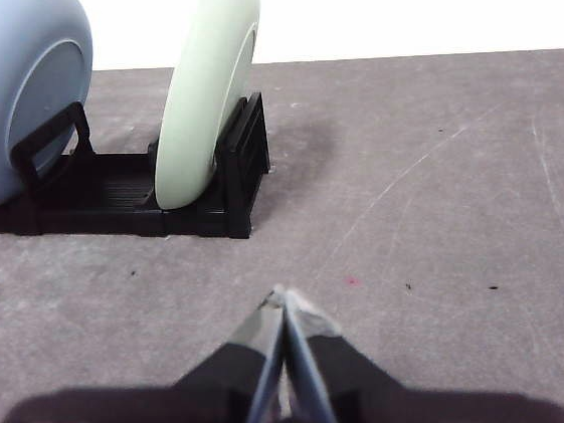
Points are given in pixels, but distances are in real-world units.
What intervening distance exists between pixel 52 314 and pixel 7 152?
0.13 m

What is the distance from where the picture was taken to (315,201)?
1.296 ft

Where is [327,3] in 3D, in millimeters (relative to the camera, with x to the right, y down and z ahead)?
(70, -320, 700)

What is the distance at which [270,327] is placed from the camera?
104 millimetres

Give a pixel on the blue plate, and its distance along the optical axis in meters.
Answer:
(11, 94), 0.317 meters

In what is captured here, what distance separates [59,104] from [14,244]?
0.13 m

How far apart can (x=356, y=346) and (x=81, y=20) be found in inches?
13.44

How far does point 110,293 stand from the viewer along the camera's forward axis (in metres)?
0.32

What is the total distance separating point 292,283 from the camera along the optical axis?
31.1cm

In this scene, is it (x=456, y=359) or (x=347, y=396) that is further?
(x=456, y=359)

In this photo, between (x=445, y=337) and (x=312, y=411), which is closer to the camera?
(x=312, y=411)

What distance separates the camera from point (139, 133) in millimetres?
557

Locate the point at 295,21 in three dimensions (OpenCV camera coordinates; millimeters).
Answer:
(21, -301, 720)

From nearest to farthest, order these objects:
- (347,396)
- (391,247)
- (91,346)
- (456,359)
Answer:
(347,396), (456,359), (91,346), (391,247)

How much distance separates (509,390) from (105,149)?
1.524 feet

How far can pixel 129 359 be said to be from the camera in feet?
0.89

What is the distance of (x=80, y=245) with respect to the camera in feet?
1.21

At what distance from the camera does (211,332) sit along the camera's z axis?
281 mm
